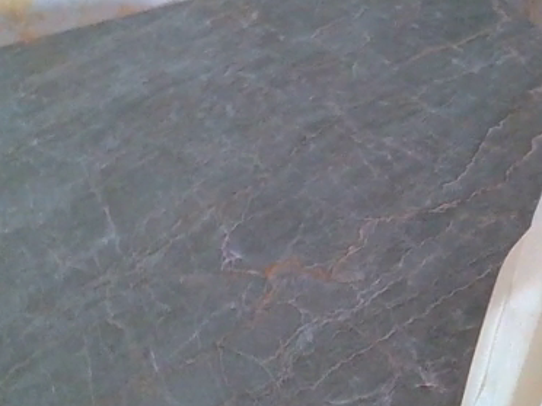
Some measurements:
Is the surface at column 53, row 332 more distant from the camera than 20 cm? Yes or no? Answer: yes
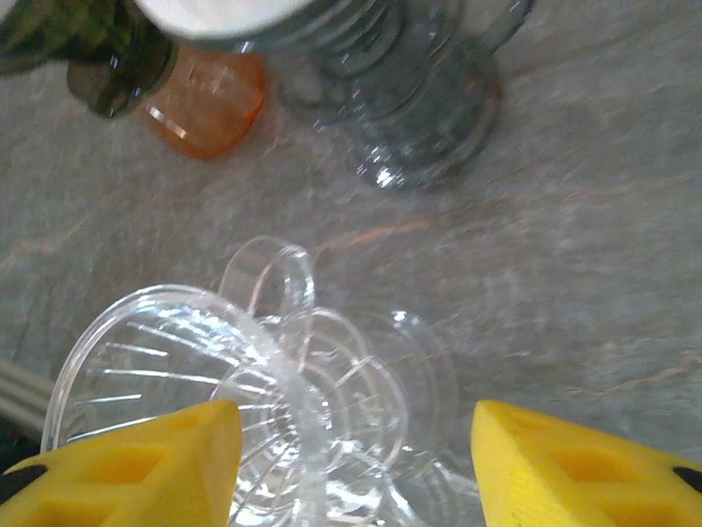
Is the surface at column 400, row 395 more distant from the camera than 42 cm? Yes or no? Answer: no
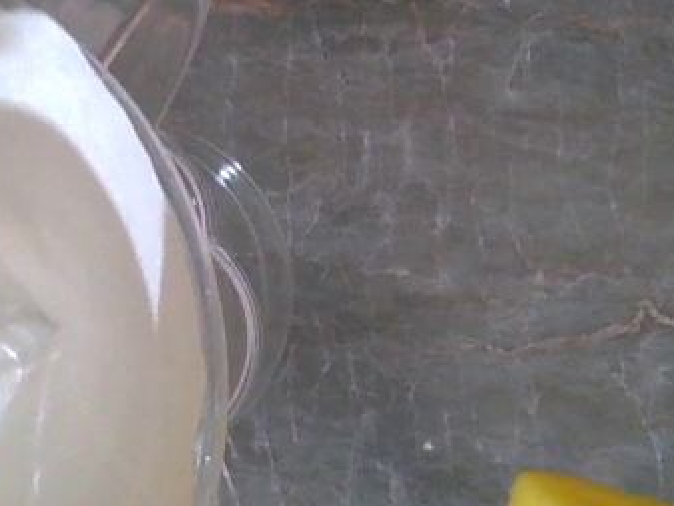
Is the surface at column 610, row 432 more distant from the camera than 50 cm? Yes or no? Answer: no
